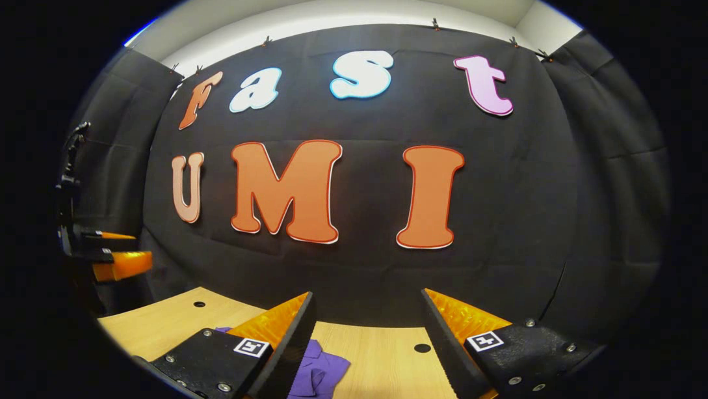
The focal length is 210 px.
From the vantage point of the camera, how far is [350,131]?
0.527 meters

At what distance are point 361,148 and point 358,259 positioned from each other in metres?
0.345

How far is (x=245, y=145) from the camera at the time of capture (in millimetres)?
571

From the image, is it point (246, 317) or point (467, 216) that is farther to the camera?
point (246, 317)

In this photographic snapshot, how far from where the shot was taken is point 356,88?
20.60 inches

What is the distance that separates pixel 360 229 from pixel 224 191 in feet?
1.545

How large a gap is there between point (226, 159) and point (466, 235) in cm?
79.5

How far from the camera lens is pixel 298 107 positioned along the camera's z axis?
555 mm

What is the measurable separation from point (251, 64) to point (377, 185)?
30.71 inches

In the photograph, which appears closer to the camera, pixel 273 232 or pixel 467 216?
pixel 467 216

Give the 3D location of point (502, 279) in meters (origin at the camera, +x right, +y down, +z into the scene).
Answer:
(0.488, 0.296, 0.505)

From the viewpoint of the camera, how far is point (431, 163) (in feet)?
1.645

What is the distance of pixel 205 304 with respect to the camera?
0.588 metres

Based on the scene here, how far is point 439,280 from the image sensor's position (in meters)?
0.544

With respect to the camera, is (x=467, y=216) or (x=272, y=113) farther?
(x=272, y=113)

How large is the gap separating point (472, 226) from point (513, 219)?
146 mm

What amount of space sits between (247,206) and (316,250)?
264 millimetres

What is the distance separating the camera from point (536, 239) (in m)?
0.470

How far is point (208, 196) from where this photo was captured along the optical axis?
0.615 m

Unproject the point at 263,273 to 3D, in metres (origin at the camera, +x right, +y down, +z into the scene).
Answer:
(-0.313, 0.284, 0.625)

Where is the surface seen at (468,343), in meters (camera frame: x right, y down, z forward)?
(0.049, 0.070, 0.059)
